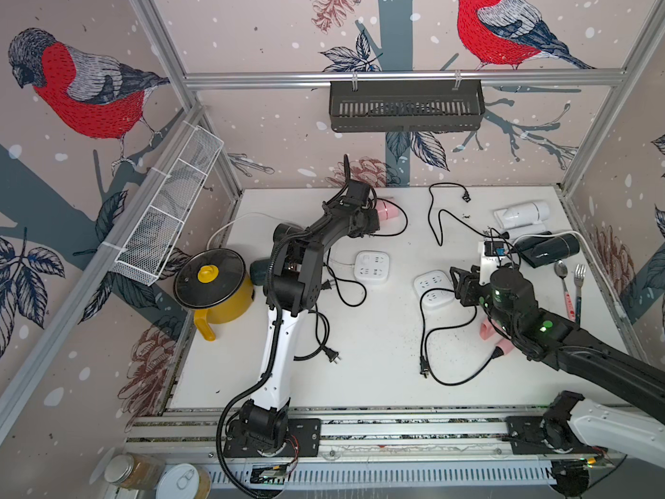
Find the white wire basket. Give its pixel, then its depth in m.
(143, 256), 0.732 m
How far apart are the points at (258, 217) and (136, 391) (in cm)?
55.8
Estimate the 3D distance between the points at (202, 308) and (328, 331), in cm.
30.8
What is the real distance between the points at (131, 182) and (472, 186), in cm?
100.9
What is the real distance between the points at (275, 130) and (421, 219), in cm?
54.5
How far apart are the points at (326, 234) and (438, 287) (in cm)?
39.1
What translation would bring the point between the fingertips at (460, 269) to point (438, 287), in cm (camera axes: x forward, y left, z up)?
13.0, 3.3, -6.9
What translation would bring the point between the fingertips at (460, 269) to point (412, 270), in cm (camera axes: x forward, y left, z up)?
18.2, 9.9, -3.1
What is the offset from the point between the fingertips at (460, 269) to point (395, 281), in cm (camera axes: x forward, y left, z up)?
17.8, 14.6, -6.2
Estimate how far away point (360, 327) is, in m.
0.913
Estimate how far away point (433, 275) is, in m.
0.976
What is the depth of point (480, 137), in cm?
113.5
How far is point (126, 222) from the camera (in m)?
0.691
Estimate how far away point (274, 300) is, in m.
0.638
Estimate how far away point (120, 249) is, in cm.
66.0
